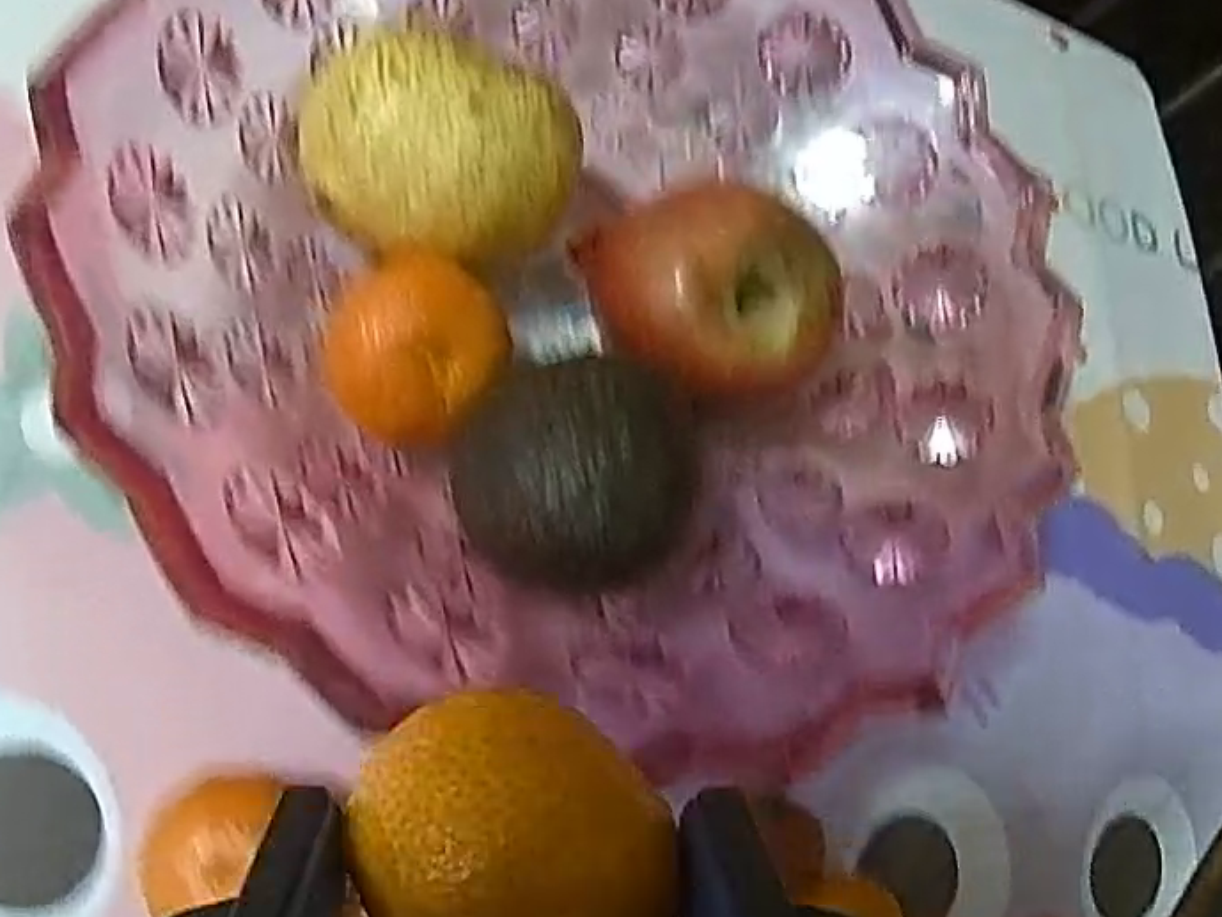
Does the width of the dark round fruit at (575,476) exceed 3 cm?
yes
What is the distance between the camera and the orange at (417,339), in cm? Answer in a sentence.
From the viewpoint of this photo, the orange at (417,339) is 24.6 cm away.
